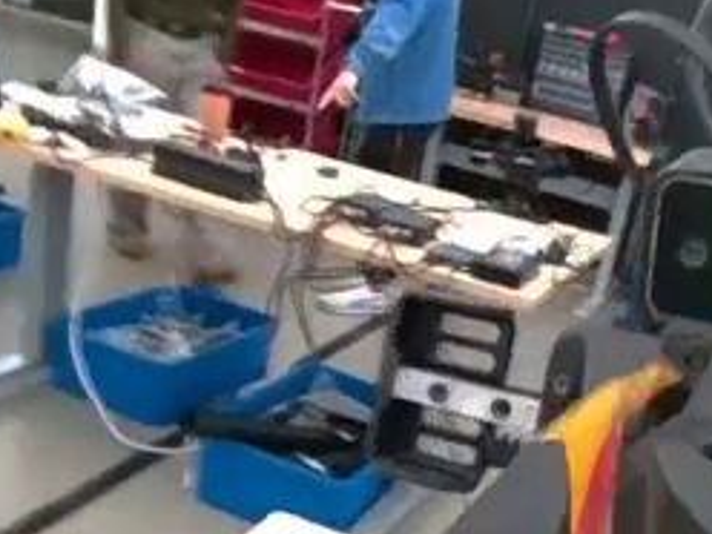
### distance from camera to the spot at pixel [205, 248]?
Roughly 148.6 in

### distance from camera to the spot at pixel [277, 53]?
Roughly 190.4 in

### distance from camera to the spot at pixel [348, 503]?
Roughly 87.2 in

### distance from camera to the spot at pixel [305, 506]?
Roughly 88.8 in

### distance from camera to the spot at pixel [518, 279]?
Roughly 73.4 in

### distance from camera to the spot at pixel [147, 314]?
Roughly 122.4 in

